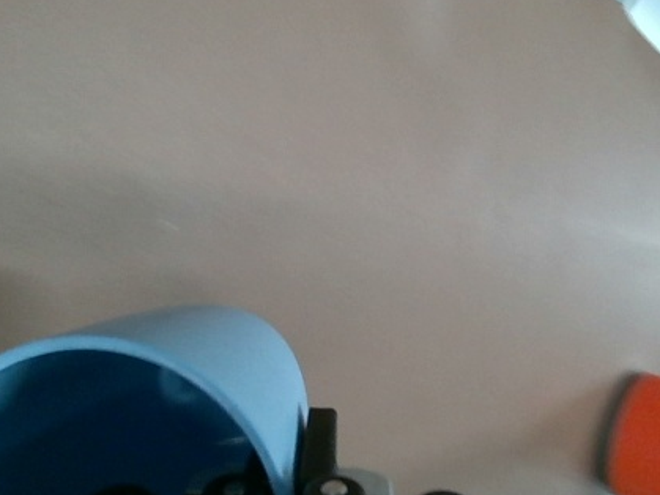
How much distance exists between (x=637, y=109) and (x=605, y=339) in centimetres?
29.1

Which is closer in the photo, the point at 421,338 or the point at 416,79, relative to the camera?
the point at 416,79

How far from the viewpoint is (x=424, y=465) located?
0.520m

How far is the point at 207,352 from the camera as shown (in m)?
0.125

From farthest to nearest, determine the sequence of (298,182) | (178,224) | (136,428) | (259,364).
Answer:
(298,182)
(178,224)
(136,428)
(259,364)

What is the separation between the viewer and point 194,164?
0.319 meters

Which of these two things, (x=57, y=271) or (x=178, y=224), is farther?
(x=178, y=224)

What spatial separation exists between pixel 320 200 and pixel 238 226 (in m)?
0.064

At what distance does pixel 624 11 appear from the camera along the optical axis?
67.3cm

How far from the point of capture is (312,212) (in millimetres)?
384

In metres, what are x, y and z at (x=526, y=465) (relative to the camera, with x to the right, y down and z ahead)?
(0.216, 0.239, 0.668)

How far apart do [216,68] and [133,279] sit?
0.383ft

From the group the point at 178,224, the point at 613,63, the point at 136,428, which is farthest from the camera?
the point at 613,63

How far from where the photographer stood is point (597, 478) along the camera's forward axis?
2.748 feet

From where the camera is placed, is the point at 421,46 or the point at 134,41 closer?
the point at 134,41

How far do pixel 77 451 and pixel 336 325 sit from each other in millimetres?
261

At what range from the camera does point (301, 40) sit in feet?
1.166

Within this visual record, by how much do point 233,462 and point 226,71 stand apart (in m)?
0.203

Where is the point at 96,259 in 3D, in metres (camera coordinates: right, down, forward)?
(-0.110, 0.005, 0.290)

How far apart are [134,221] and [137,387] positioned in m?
0.125

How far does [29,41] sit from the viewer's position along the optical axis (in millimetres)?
254

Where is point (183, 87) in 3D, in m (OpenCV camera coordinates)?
(-0.074, -0.081, 0.306)

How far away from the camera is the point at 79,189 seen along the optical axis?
0.914 ft
